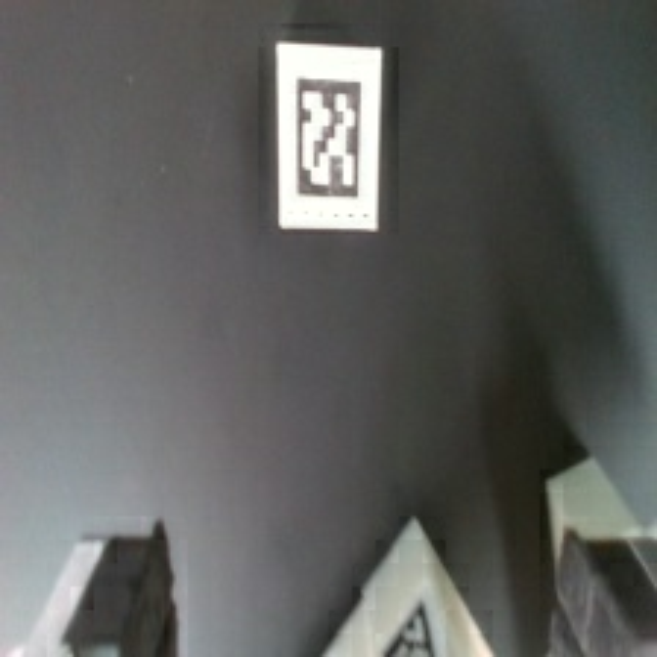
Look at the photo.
Depth to the point at [368, 500], please. Use centimeters. Number only.
Answer: 19.7
How far from the point at [203, 470] is the point at [368, 500] (centimeters)? Number only.
Answer: 6.9
In this picture, how far from the camera is the point at [391, 165] (centimeters)? Number only.
Answer: 17.4
Looking at this photo, what's the depth of the point at [203, 470] (centimeters)? Number only.
Answer: 19.0
Give me the depth of the point at [183, 45]. Use centimeters. Number only.
Answer: 16.3
Find the distance between the point at [508, 101] and the point at [183, 45]. Use centimeters. Number only.
Answer: 11.8
What's the depth to the point at [450, 151] (centimeters)? Number only.
Answer: 17.4
So is the point at [39, 500] further from the camera than 40 cm, would you say? Reply YES or NO.
Answer: NO
